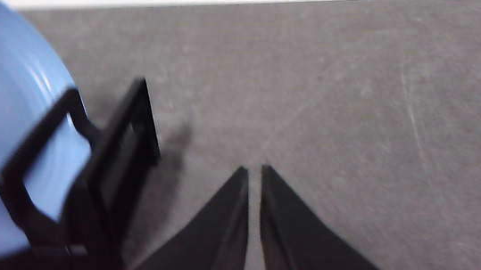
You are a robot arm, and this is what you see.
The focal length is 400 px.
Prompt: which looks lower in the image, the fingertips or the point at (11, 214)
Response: In the image, the point at (11, 214) appears lower than the fingertips.

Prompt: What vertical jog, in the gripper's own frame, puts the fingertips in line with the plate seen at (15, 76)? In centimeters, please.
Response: The gripper should go 3.9 cm down.

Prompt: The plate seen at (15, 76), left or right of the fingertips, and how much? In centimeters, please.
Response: Estimate: 18.9 cm to the left.

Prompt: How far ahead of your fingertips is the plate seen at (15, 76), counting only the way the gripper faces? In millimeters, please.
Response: Close to 198 mm.

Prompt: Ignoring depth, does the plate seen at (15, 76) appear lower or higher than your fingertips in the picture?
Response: The plate seen at (15, 76) is higher in the picture.

